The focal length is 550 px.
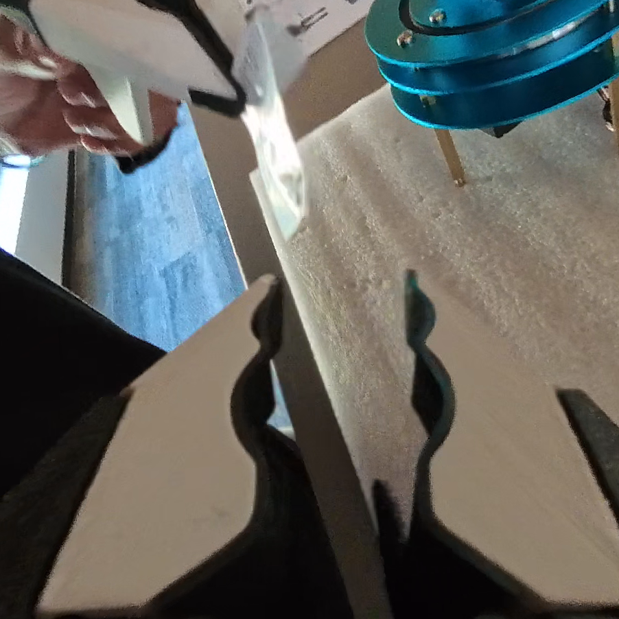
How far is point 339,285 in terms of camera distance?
26.4 cm

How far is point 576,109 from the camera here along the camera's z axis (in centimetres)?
25.2

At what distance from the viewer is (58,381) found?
0.250 metres

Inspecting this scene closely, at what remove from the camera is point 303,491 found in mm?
212

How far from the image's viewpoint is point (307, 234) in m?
0.299

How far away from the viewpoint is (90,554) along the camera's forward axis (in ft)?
0.225

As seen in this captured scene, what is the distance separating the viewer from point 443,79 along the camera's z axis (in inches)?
8.14

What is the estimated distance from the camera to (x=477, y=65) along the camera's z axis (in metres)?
0.199

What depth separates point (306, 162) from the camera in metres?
0.343
